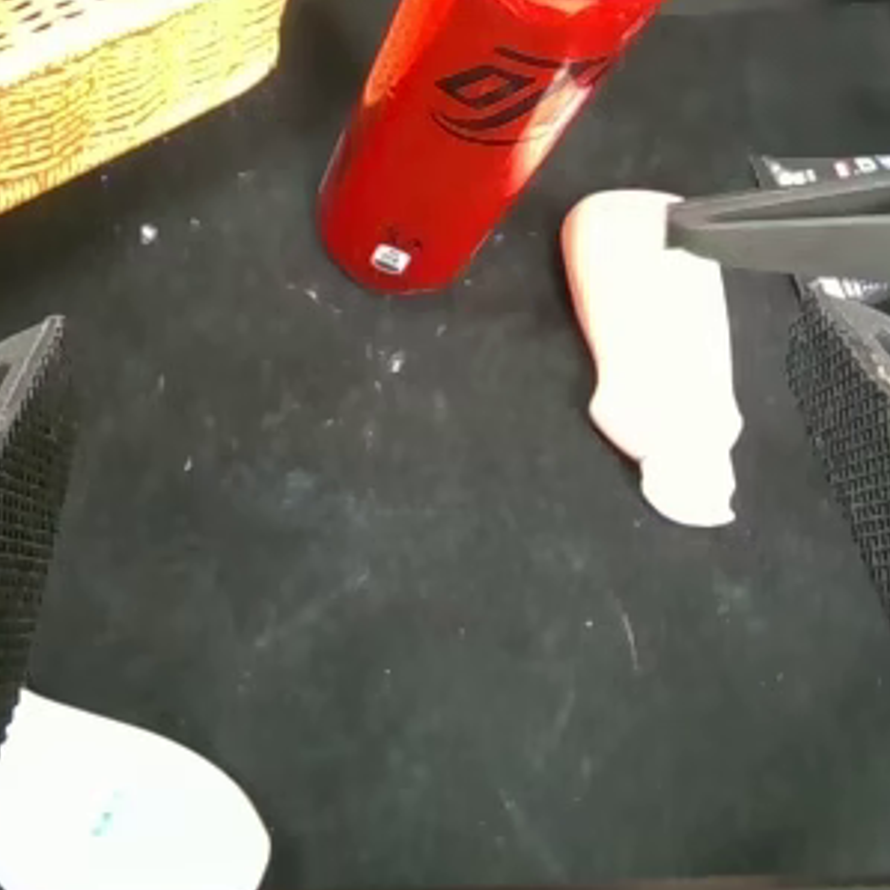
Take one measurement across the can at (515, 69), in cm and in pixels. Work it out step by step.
True span ≈ 5.2 cm
Edge pixels: (399, 6), (582, 105)
Span in the image = √((582 − 399)² + (105 − 6)²) = 208 px
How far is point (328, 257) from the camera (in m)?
0.322
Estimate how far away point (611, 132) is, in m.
0.379
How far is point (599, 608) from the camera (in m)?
0.298
